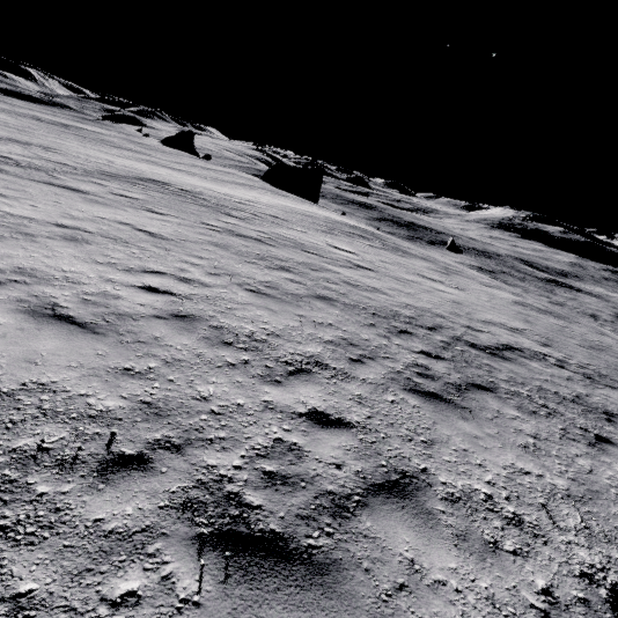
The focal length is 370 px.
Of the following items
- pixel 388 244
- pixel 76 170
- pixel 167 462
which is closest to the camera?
pixel 167 462

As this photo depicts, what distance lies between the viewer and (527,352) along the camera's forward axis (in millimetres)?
10916

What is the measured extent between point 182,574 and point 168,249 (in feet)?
27.0

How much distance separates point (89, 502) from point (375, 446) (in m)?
3.02

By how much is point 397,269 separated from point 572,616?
15.4 metres

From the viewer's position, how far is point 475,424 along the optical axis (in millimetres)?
5914

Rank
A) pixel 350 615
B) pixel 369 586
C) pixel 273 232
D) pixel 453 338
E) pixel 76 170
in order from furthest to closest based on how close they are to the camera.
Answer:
pixel 76 170 → pixel 273 232 → pixel 453 338 → pixel 369 586 → pixel 350 615

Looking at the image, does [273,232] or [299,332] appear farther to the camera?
[273,232]

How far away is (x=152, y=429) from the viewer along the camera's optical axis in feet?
12.5

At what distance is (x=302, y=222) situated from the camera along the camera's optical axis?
2299cm

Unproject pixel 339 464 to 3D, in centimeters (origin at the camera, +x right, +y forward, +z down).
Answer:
(34, 415, 169)

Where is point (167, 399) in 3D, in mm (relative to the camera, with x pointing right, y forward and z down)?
(-1605, 4277, 1020)

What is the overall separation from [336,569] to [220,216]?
50.0ft

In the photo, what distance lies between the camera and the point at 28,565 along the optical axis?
2482mm

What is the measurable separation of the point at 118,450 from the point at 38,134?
47687mm

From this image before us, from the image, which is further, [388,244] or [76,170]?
[388,244]

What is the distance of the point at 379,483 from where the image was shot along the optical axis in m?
4.07

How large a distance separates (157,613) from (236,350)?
3.54m

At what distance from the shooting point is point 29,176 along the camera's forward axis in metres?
14.0

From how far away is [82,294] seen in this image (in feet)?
19.5

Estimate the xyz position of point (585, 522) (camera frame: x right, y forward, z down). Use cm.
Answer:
(331, 456, 255)

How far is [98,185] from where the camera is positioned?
16.0 meters

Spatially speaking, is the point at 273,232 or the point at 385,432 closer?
the point at 385,432
